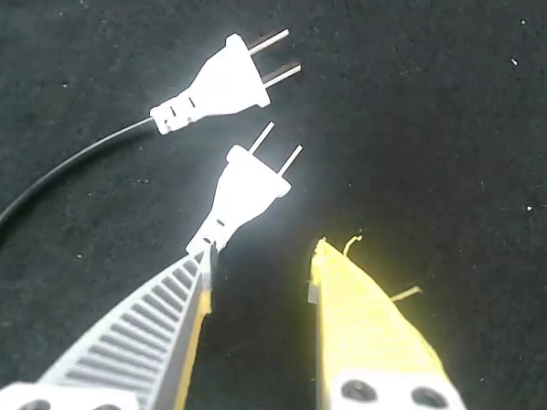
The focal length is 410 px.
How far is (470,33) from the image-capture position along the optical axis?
18.9 centimetres

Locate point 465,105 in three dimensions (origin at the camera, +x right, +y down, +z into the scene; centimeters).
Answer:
(8.3, -4.3, 18.4)

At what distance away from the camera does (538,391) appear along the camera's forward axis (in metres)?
0.18

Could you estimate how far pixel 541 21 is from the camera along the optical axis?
20.3 cm

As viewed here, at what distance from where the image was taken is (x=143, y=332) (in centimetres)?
9.0

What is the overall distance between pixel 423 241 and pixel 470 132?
0.05 meters

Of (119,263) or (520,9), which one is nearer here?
(119,263)

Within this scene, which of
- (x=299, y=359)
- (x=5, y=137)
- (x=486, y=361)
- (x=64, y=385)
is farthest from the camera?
(x=486, y=361)

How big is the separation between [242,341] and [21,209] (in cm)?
8.5

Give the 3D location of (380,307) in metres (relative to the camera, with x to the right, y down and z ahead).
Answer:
(0.025, 0.024, 0.100)

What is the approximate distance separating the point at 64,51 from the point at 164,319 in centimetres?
10.0

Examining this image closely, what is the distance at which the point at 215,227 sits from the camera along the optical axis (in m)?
0.14

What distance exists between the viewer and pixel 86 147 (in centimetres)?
13.7

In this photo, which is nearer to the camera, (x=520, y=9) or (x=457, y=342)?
(x=457, y=342)

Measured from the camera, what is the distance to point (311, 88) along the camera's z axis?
16.3 centimetres

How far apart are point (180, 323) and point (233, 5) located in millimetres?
120

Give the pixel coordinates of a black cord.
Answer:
(82, 155)

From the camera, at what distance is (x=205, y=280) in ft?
0.38
